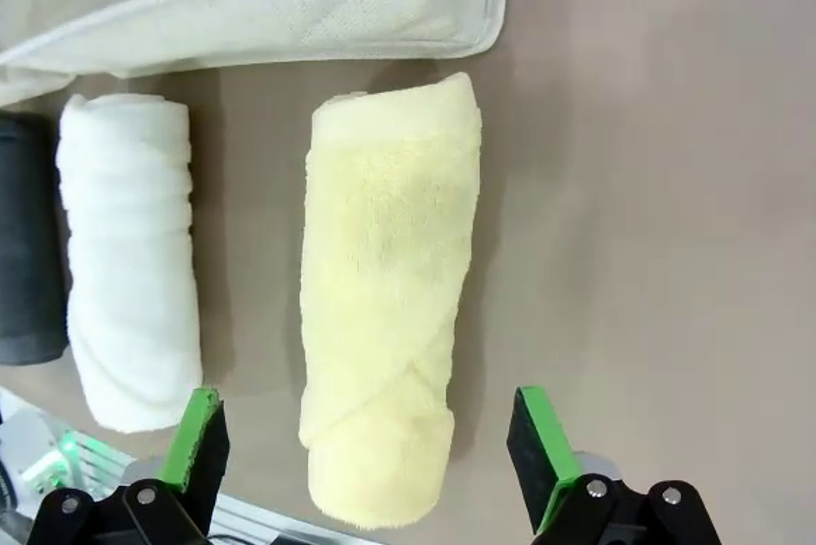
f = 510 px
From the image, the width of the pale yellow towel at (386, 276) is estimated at 7.4 cm.
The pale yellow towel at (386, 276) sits 21.6 cm from the camera.
